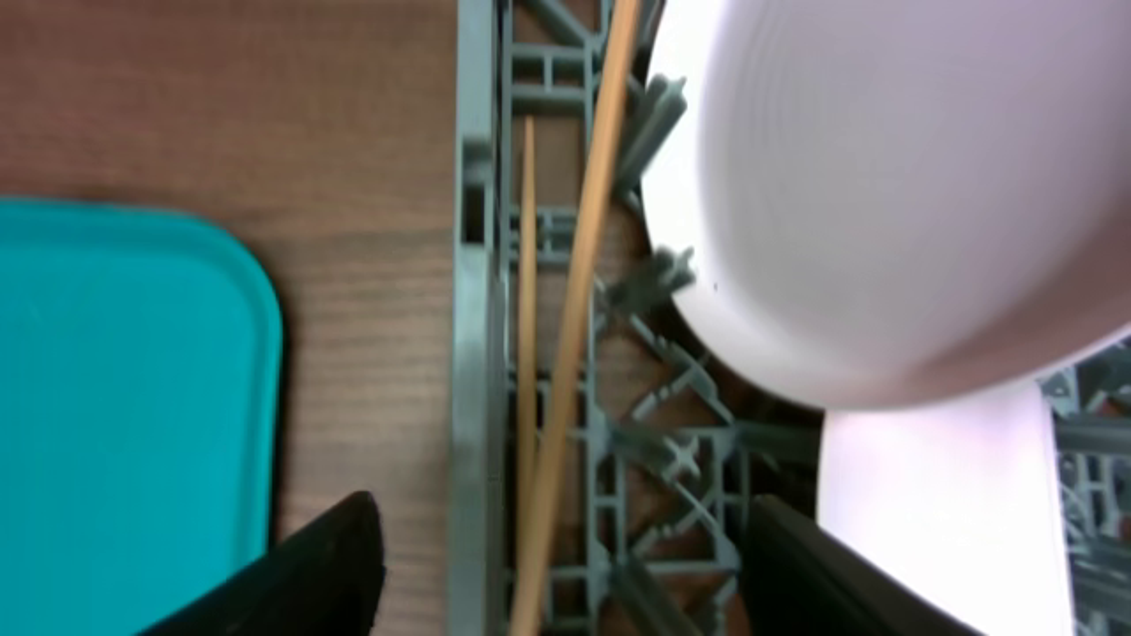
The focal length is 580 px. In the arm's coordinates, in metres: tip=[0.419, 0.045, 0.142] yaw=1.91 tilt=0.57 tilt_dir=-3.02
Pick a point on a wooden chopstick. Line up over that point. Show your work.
Wooden chopstick: at (539, 522)
Going straight down, the gripper lands at: (516, 449)
Error right in the picture: about 0.010 m
Error up in the picture: about -0.027 m
Picture right, in the arm's axes = (cos(yaw), sin(yaw)) = (cos(1.91), sin(1.91)) = (-0.333, 0.943)
Picture up, in the arm's axes = (-sin(yaw), cos(yaw)) = (-0.943, -0.333)
Move = error right * picture right + error up * picture up = 0.010 * (-0.333, 0.943) + (-0.027) * (-0.943, -0.333) = (0.022, 0.018) m
New position = tip + move = (0.419, 0.045) + (0.022, 0.018) = (0.441, 0.063) m
Distance to move = sqrt(0.022^2 + 0.018^2) = 0.028 m
Lined up before moving (within 0.02 m)? 0.028 >= 0.02, so no
